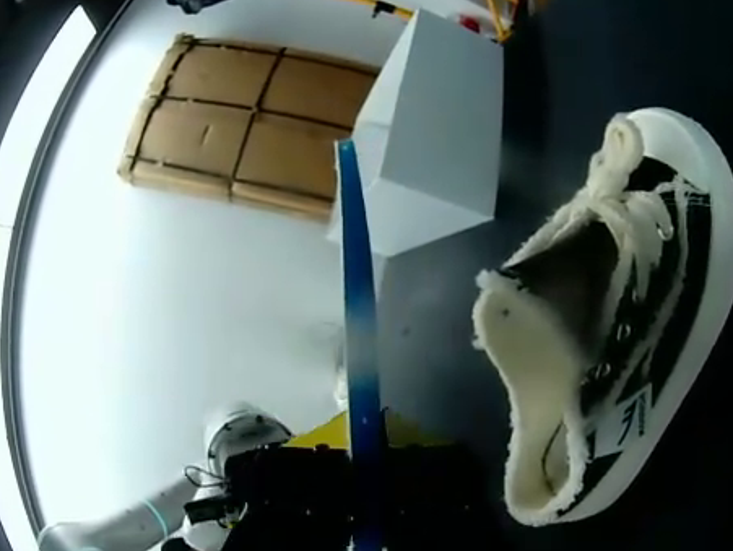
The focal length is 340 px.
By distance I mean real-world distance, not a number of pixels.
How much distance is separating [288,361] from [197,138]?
3.553ft

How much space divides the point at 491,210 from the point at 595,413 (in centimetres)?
29.8

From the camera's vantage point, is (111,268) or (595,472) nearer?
(595,472)

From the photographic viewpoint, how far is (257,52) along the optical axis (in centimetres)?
137.1

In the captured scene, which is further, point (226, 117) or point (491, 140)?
point (226, 117)

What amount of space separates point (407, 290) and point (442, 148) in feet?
0.909

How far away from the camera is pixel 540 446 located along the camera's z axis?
0.178m

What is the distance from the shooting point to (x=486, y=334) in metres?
0.182

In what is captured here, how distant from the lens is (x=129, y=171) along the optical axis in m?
1.235

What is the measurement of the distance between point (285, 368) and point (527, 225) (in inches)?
53.39

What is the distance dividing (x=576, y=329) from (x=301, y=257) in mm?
1447

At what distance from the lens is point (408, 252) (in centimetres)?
61.4

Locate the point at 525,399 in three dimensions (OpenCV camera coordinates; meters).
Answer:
(0.094, 0.072, 0.178)

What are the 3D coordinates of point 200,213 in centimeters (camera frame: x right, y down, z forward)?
(-74.8, -28.5, 141.1)

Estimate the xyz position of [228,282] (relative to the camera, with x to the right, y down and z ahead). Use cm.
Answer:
(-60.8, 2.4, 142.9)

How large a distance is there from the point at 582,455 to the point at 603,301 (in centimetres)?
6.8

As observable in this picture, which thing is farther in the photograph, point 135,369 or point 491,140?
point 135,369

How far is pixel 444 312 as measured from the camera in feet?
1.419

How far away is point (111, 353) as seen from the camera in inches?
49.73

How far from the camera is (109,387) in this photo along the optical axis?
124.2 centimetres

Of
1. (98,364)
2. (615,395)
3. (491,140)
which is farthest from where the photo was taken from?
(98,364)

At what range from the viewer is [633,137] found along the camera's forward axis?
112 mm

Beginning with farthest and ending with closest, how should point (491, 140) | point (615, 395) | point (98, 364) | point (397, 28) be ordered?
point (397, 28) → point (98, 364) → point (491, 140) → point (615, 395)
